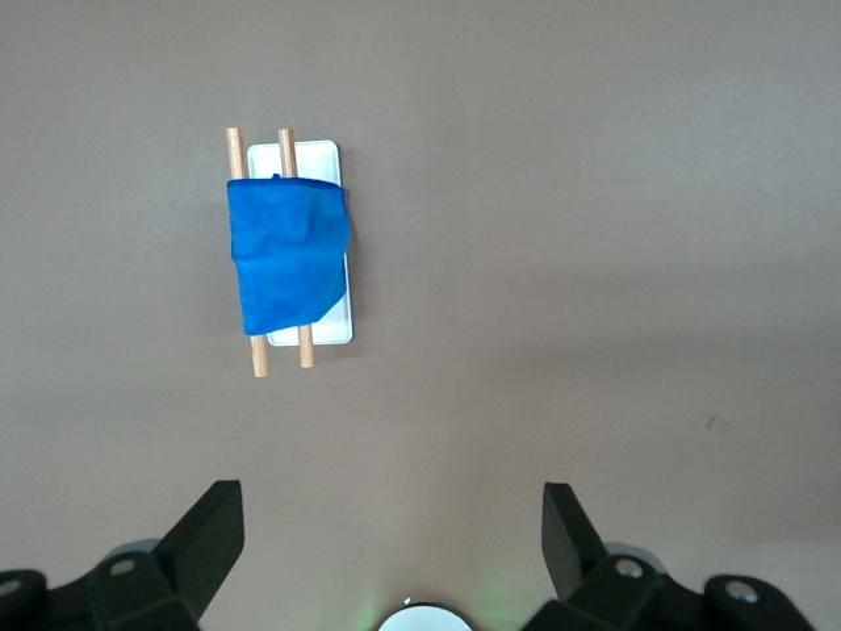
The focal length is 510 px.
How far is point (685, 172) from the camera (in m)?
0.58
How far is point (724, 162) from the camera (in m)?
0.58
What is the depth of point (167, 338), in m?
0.65
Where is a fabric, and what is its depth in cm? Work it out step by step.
Location: (291, 226)
Opposite edges: (286, 177), (295, 325)
Span in the image = sqrt((295 - 286)^2 + (325 - 177)^2) = 148 px
True span: about 14.6 cm
Depth = focal length * true span / span in the image = 510 * 14.6 / 148 = 50.3 cm
